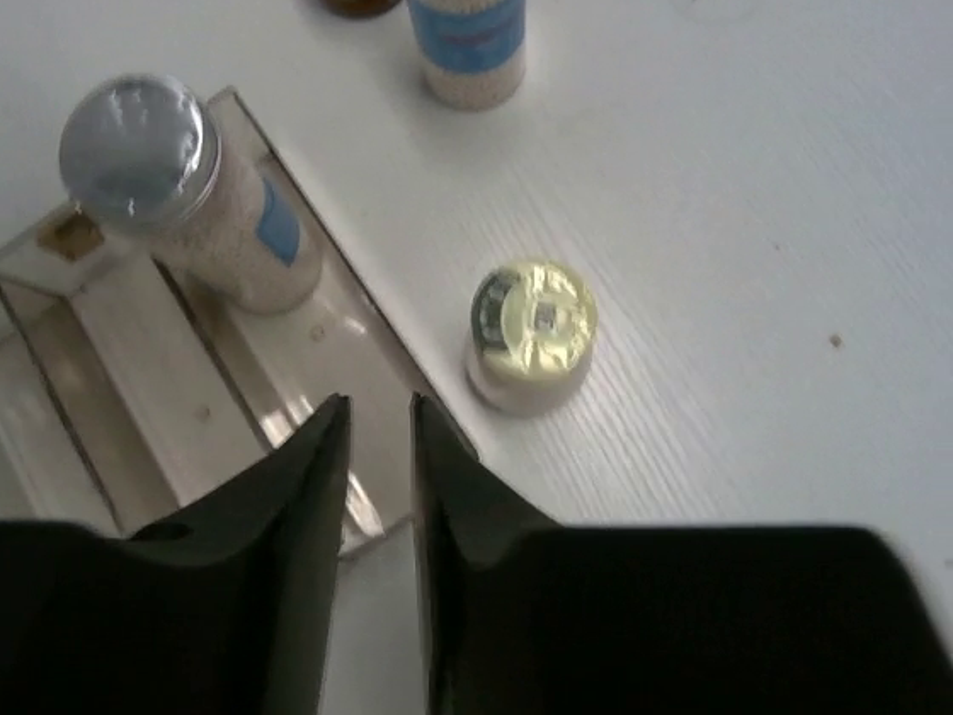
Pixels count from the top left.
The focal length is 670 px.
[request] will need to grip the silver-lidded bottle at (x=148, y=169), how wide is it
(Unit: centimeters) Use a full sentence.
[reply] From the image, the width of the silver-lidded bottle at (x=148, y=169) is estimated at 5.1 centimeters.
